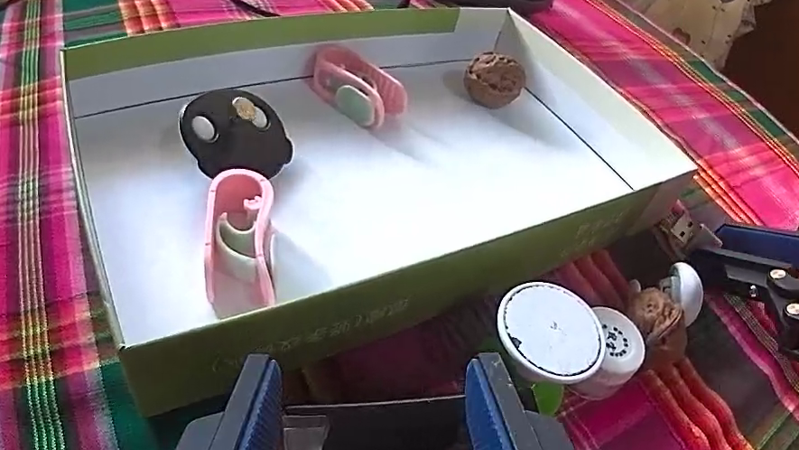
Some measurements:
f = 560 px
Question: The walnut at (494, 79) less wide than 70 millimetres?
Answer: yes

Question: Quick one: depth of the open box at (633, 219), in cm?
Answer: It's roughly 21.6 centimetres from the lens.

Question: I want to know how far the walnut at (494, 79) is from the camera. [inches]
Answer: About 10.4 inches.

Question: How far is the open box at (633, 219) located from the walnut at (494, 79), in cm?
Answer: Roughly 9.8 centimetres.

